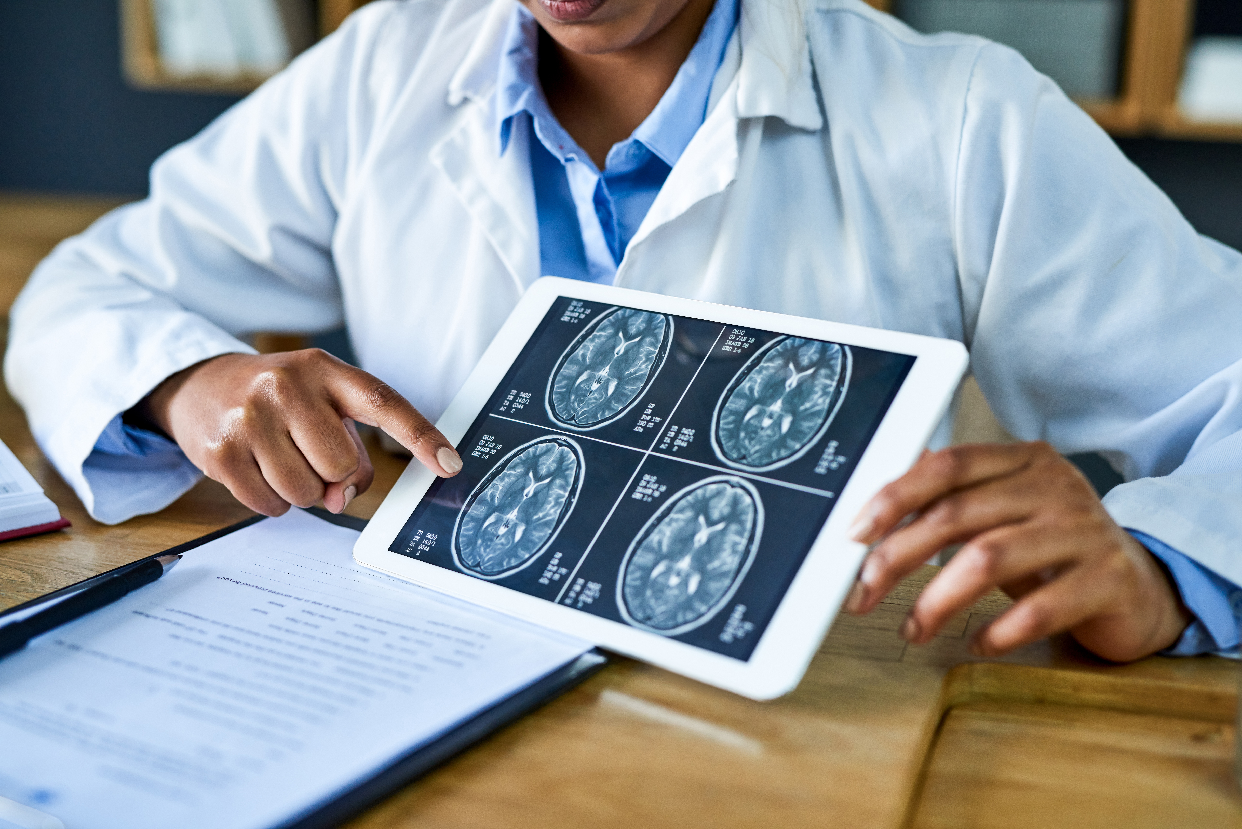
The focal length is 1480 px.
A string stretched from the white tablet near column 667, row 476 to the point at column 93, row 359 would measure 16.9 inches.
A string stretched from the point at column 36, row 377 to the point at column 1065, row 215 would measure 25.7 inches.
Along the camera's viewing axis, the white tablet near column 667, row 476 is 26.9 inches out.
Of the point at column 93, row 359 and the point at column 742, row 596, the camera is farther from the point at column 93, row 359.
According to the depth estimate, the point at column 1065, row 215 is 34.4 inches from the camera.
